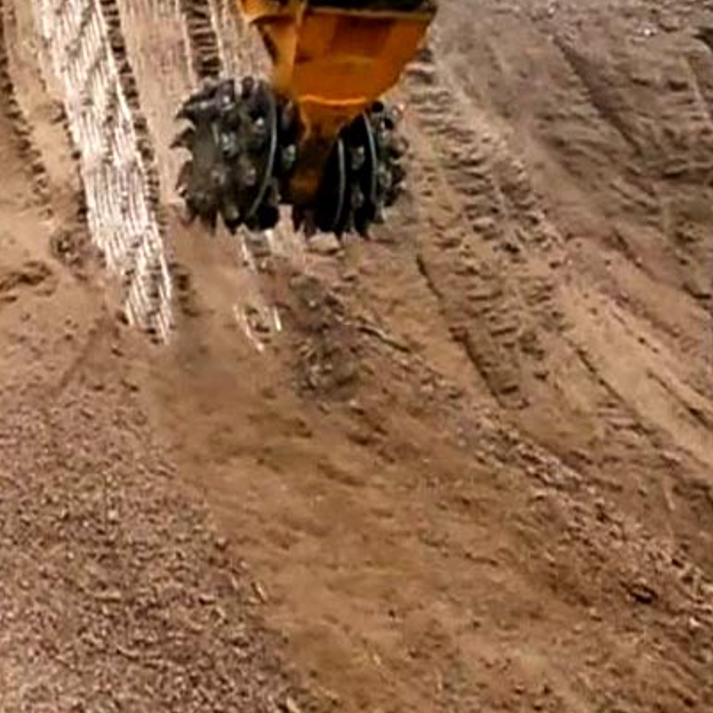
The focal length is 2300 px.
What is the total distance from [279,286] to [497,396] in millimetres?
668

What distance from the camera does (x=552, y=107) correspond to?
7802 mm

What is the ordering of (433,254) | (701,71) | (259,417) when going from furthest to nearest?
(701,71), (433,254), (259,417)

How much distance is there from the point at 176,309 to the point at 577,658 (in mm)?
1376

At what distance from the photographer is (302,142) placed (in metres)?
4.88

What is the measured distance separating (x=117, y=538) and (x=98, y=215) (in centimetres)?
129

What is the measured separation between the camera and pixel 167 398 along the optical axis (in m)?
5.38

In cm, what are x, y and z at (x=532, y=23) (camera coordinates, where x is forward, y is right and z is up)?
(815, 63, 118)

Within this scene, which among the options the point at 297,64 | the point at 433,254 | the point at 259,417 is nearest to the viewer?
the point at 297,64

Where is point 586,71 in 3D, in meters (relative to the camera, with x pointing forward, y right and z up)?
(7.97, 0.80, 0.99)

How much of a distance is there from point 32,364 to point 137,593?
794mm

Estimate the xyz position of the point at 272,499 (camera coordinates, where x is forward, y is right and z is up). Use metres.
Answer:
(5.20, -0.19, -0.32)

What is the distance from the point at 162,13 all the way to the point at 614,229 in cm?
176

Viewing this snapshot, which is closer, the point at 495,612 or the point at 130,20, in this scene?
the point at 495,612

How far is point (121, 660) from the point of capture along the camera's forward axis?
14.7 feet

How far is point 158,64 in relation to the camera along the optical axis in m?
6.45

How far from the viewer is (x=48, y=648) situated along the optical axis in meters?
4.37

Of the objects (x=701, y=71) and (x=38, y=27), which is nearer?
(x=38, y=27)

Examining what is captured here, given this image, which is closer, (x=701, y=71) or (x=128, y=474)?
(x=128, y=474)

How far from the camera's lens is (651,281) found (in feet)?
24.1

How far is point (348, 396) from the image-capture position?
18.7 feet

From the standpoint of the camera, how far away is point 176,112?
630 centimetres

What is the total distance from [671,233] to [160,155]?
2.15 meters
